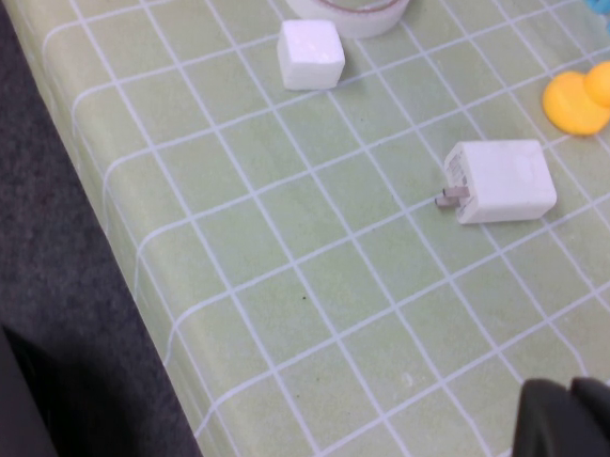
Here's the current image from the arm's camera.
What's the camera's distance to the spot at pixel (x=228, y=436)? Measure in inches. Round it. 12
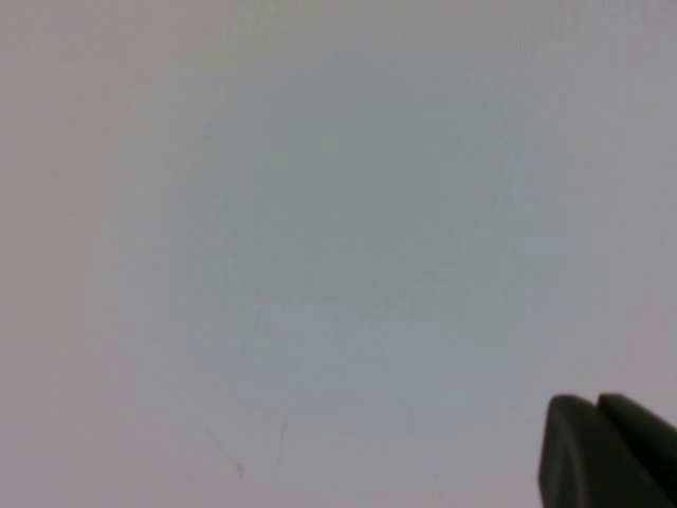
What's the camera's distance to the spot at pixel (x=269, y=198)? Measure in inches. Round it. 13
